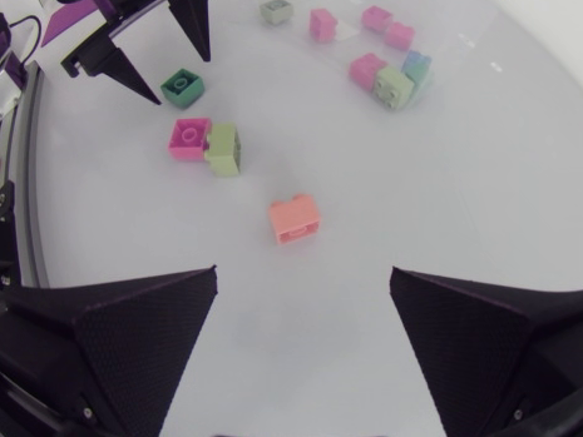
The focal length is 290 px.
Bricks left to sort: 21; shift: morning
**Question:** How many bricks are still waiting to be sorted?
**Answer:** 21 bricks

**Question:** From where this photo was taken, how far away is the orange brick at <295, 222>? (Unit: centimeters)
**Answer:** I'd estimate 19.3 cm.

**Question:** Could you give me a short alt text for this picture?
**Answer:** Colourful toy bricks scattered across a pale tabletop, with dark gripper parts in view.

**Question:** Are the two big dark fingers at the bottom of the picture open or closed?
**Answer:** Open

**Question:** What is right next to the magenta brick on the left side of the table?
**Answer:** A light green brick

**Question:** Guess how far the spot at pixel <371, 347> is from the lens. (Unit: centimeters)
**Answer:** Estimated at 18.5 cm.

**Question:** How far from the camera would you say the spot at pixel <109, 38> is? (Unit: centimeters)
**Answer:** The camera is 16.1 cm from the spot at pixel <109, 38>.

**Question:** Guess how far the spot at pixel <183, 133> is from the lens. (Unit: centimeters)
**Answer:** 22.2 cm from the camera.

